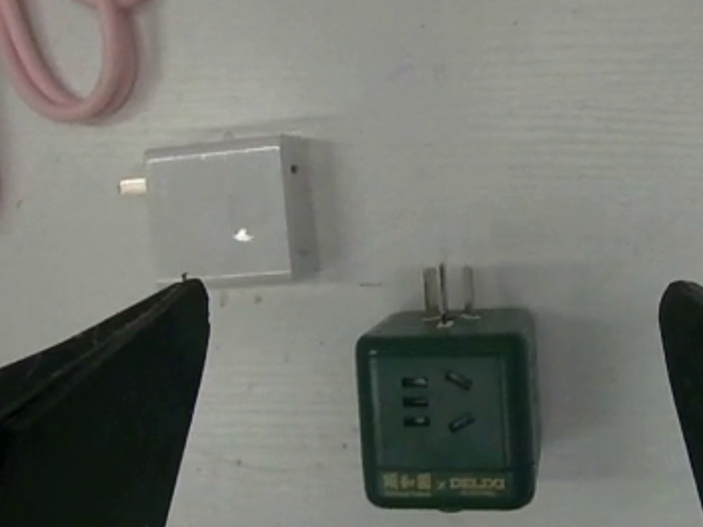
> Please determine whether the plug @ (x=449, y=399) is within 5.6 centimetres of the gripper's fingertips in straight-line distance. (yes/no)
No
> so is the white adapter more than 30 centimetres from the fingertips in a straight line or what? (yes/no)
No
